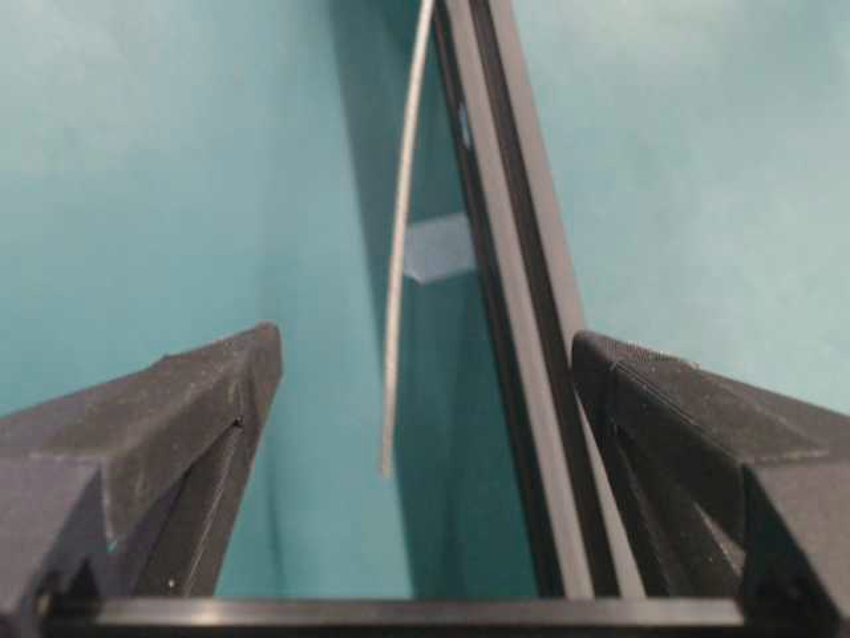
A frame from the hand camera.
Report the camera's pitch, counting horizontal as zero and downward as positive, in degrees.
About 66 degrees
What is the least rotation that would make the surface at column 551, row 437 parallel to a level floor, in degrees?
About 5 degrees
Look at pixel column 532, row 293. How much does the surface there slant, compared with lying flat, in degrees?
About 20 degrees
